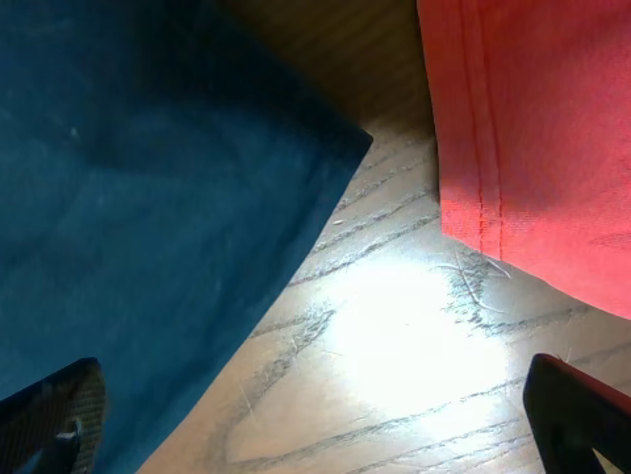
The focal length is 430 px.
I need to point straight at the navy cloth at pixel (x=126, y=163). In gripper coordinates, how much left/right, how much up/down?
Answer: 7.3cm to the left; 2.7cm up
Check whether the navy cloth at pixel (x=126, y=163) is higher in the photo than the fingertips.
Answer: yes
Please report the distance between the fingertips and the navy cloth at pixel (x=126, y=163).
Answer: 11.9cm
